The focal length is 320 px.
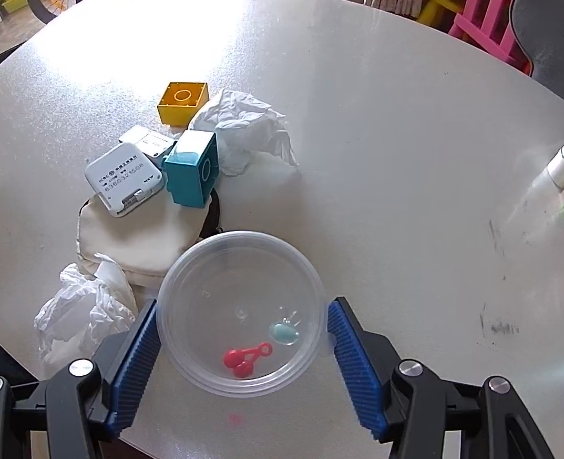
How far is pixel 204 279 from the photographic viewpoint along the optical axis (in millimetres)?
118

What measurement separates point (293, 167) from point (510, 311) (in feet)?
0.615

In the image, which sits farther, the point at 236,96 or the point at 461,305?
the point at 236,96

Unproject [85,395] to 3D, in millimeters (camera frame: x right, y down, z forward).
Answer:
(-48, 42, 62)

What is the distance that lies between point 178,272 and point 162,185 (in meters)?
0.089

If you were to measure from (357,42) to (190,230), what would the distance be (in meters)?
0.288

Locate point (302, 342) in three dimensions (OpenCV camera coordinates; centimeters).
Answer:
(0.8, 4.0, 10.9)

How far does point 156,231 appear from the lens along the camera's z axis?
17.2 cm

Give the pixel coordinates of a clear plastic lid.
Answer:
(242, 313)

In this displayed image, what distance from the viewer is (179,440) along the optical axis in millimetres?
134

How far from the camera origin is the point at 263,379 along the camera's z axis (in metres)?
0.108

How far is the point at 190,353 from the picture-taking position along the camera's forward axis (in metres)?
0.111

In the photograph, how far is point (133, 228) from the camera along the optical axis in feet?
0.563

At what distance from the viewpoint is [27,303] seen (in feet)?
0.513

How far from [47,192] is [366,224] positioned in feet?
0.759

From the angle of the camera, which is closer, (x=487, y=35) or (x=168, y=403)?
(x=168, y=403)

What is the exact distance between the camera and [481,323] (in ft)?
0.574
